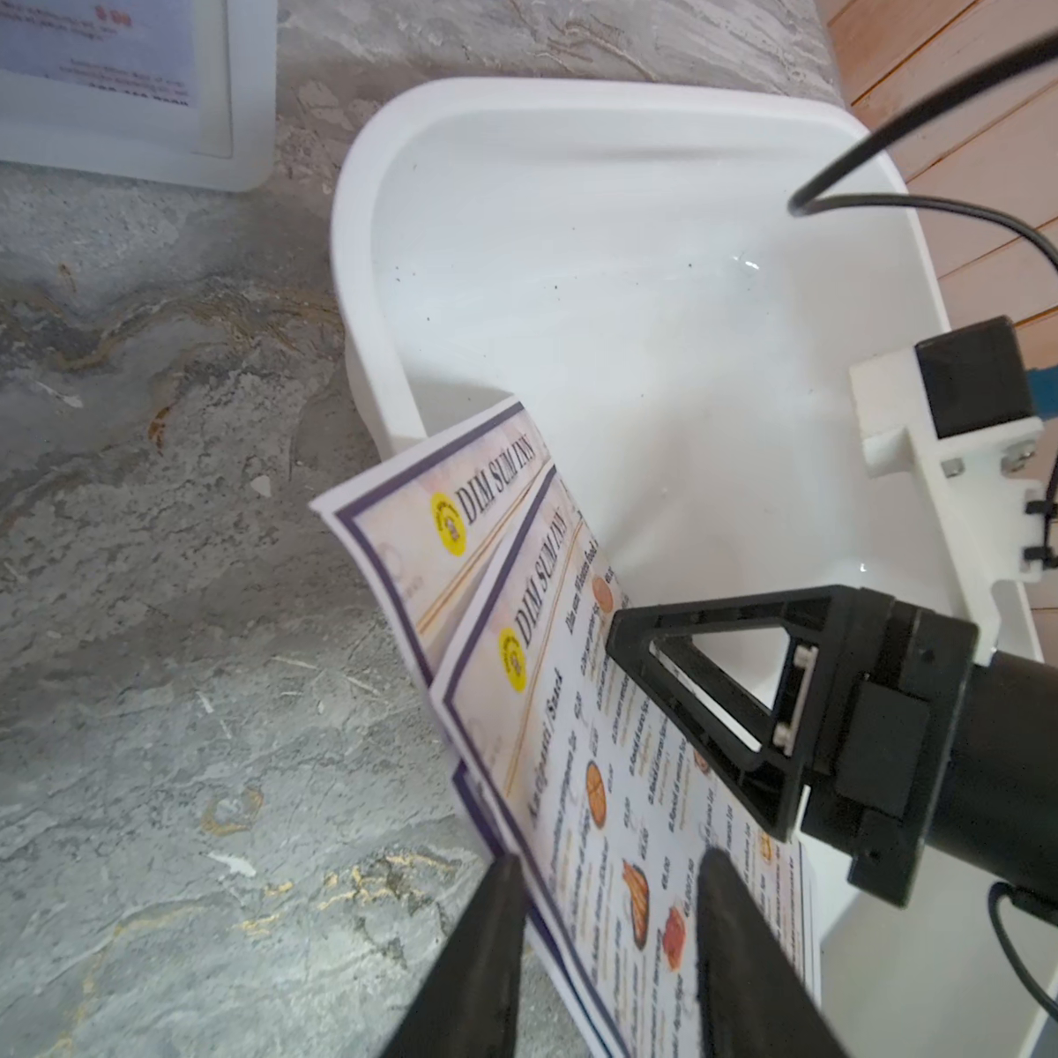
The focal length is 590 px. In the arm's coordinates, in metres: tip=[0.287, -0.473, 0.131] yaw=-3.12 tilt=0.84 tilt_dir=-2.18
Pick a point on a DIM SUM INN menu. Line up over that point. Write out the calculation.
DIM SUM INN menu: at (585, 787)
Going straight down, the gripper lands at: (544, 839)
Gap right in the picture ~ 0.021 m
Gap up in the picture ~ 0.004 m
Picture right, in the arm's axes = (cos(yaw), sin(yaw)) = (cos(-3.12), sin(-3.12)) = (-1.000, -0.022)
Picture up, in the arm's axes = (-sin(yaw), cos(yaw)) = (0.022, -1.000)
Move = gap right * picture right + gap up * picture up = 0.021 * (-1.000, -0.022) + 0.004 * (0.022, -1.000) = (-0.021, -0.004) m
New position = tip + move = (0.287, -0.473) + (-0.021, -0.004) = (0.266, -0.477) m
Length of the move = sqrt((-0.021)**2 + (-0.004)**2) = 0.021 m
Already lined up (within 0.02 m)? 0.021 >= 0.02, so no
